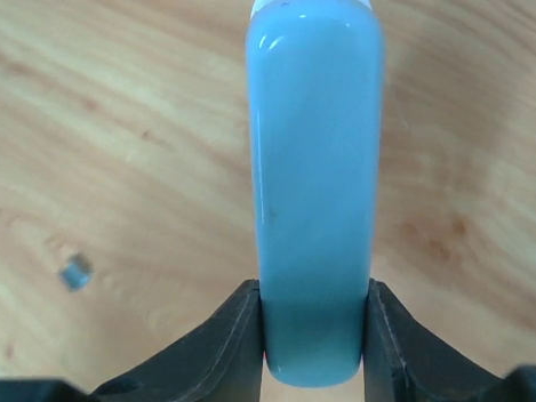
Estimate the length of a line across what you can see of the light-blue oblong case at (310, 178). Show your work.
Physical span ≈ 2.7 cm
Edge pixels: (253, 178), (376, 178)
Span in the image = 376 - 253 = 123 px
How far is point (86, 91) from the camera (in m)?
0.250
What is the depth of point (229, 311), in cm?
11.6
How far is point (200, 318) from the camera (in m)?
0.241
